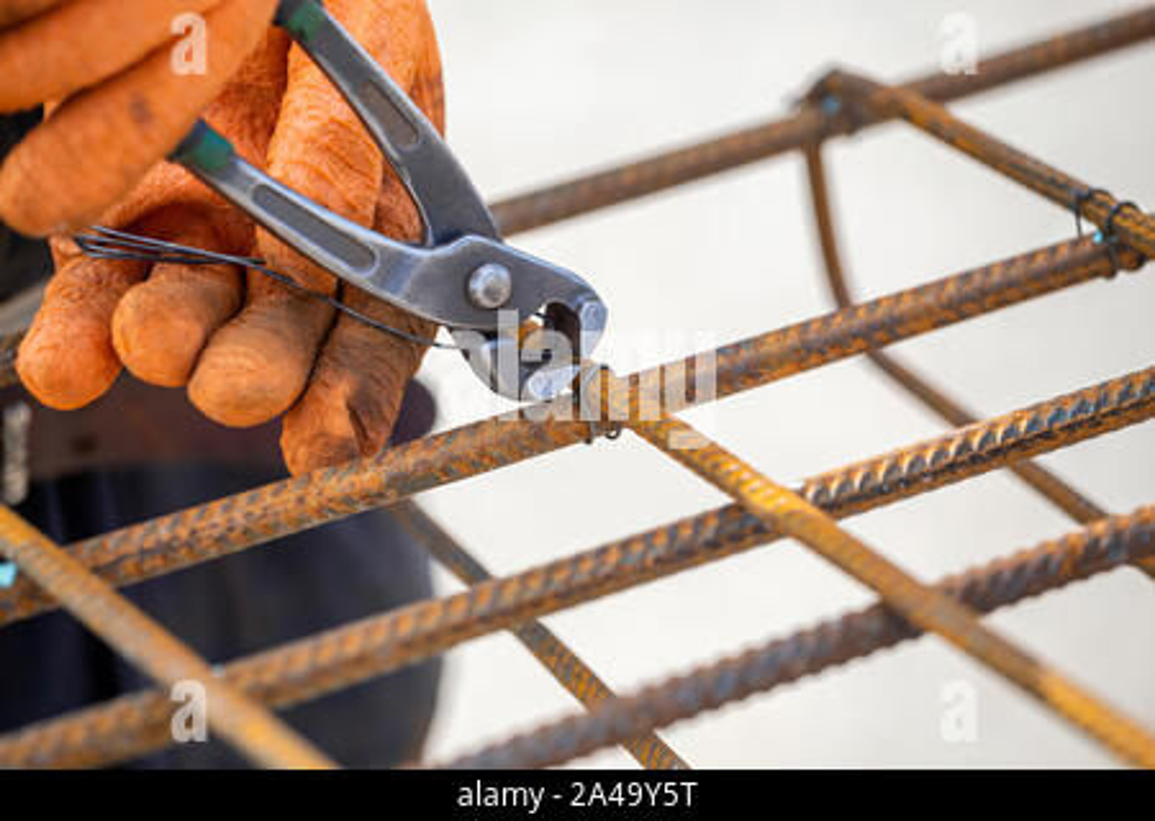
the point at <73, 486> depth estimate = 28.7 inches
greater camera distance (the rusty rebar at <535, 634>, the pliers jaw at <537, 350>) = The rusty rebar
camera-to-point at <891, 470> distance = 18.8 inches
point-to-point distance the rusty rebar at <535, 634>–the pliers jaw at <537, 350> = 4.8 inches
farther from viewpoint the point at <234, 237> vs the point at <116, 455> = The point at <116, 455>
3D dist the point at <73, 486> to the point at <234, 237> = 8.7 inches
